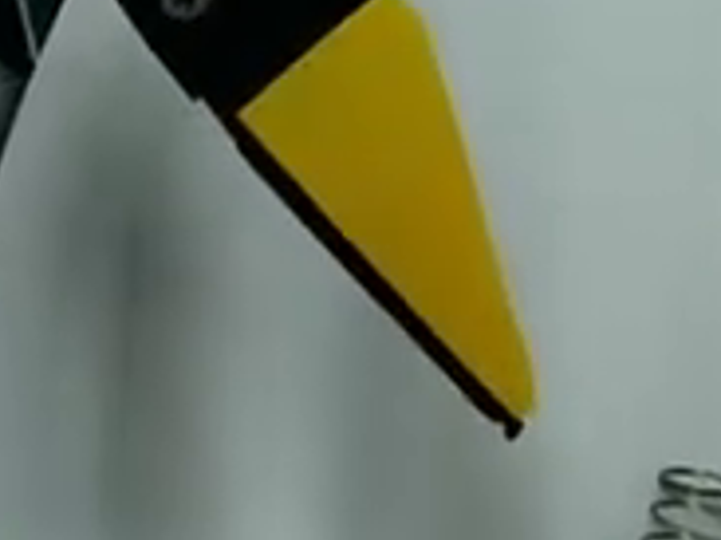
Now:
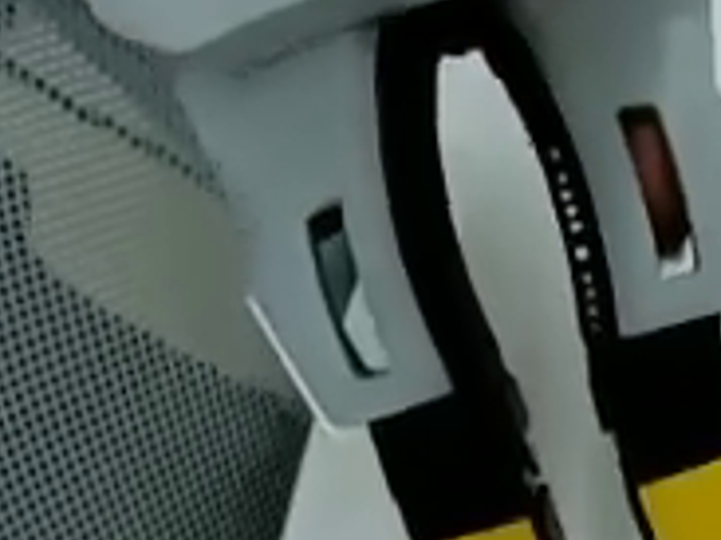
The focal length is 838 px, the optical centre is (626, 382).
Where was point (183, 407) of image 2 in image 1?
out of view
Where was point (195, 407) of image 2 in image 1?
out of view
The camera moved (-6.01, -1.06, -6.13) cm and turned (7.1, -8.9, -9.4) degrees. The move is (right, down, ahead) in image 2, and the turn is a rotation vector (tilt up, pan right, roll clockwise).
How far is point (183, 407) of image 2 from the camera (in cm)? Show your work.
Same point in image 1: out of view, so can't triangulate
Depth by eye ~ 24.0 cm
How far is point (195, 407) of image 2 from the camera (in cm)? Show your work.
Same point in image 1: out of view, so can't triangulate
Depth by eye ~ 24.4 cm
